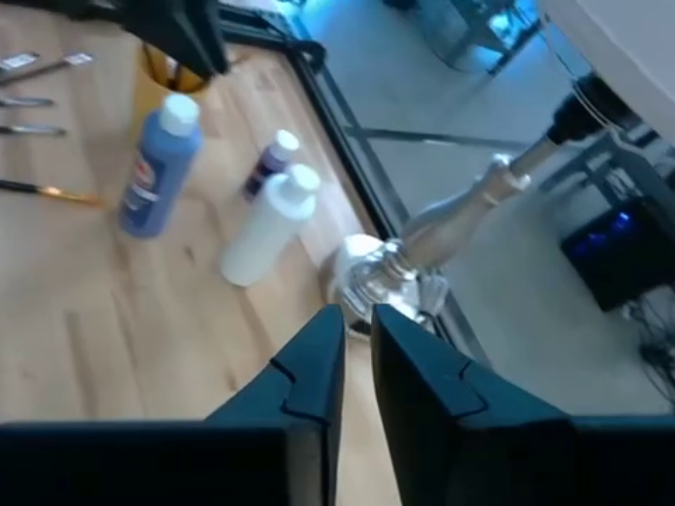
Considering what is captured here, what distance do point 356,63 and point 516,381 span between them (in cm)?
188.3

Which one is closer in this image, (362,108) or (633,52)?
(633,52)

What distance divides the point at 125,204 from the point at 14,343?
152 mm

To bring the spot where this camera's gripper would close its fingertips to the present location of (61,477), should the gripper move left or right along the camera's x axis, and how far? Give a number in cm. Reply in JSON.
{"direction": "left", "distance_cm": 2.8}

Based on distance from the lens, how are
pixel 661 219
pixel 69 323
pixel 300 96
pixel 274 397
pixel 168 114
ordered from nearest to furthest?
pixel 274 397
pixel 168 114
pixel 69 323
pixel 300 96
pixel 661 219

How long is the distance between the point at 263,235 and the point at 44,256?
0.653 feet

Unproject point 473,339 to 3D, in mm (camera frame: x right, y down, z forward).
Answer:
(560, 357, 1914)

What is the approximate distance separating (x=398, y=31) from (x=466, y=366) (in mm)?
3498

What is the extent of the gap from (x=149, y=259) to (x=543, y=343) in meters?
2.065

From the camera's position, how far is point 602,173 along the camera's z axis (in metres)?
2.865

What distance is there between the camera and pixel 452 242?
460 millimetres

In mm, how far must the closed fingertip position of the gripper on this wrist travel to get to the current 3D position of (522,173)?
343

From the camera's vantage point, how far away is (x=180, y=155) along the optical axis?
1.240 ft

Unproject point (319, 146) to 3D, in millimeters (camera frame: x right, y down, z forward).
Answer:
(-27, -161, 693)

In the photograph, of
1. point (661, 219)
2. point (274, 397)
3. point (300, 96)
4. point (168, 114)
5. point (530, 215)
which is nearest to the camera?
point (274, 397)

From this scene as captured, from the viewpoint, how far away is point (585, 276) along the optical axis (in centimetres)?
258.5

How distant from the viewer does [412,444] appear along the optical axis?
0.256ft

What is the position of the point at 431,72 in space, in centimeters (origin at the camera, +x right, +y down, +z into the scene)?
(62.7, -121.7, 309.0)

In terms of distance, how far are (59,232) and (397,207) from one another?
1796 millimetres

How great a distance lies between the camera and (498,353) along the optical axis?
1.942 m

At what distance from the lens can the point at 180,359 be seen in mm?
421

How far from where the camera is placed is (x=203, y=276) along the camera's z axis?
1.570 ft

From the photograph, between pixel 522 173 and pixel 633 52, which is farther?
pixel 522 173

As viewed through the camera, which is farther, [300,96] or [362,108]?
[362,108]

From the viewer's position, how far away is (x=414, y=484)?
7.8 centimetres

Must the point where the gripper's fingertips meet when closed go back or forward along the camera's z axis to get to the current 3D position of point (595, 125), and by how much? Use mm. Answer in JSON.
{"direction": "forward", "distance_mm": 239}

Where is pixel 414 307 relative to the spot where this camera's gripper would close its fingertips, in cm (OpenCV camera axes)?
(8.5, 4.8, 45.2)
